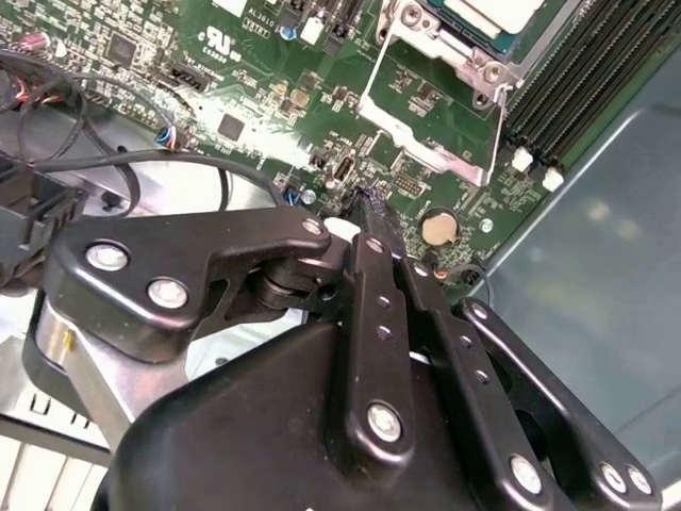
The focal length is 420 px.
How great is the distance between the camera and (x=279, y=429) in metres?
0.064

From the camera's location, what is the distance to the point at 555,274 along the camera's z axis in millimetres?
203

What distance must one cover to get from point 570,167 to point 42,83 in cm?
26.7

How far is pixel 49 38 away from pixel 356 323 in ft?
0.684

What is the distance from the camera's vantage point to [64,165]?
20.2 centimetres

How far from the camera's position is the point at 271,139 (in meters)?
0.217

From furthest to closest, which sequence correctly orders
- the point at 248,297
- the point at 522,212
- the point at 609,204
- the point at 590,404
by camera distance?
the point at 522,212, the point at 609,204, the point at 590,404, the point at 248,297

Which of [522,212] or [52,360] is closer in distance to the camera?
[52,360]

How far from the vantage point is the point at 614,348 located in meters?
0.159

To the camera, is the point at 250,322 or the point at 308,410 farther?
the point at 250,322

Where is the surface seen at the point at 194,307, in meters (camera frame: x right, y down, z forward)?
(-0.025, 0.010, 0.073)

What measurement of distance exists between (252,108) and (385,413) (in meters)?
0.180

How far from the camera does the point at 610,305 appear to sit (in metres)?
0.169

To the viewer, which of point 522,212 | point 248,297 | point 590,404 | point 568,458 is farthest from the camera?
point 522,212

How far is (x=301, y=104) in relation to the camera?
0.206 m

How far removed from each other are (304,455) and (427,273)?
0.083 metres

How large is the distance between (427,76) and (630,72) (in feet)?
0.315

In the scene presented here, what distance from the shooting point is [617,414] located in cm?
14.8

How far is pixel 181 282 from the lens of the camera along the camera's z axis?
0.249 ft

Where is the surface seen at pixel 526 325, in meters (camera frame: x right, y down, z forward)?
(0.092, 0.036, 0.206)

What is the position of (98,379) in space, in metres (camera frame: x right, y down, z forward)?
(-0.039, 0.021, 0.068)

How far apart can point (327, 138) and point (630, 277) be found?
0.488 feet

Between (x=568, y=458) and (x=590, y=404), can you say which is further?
(x=590, y=404)
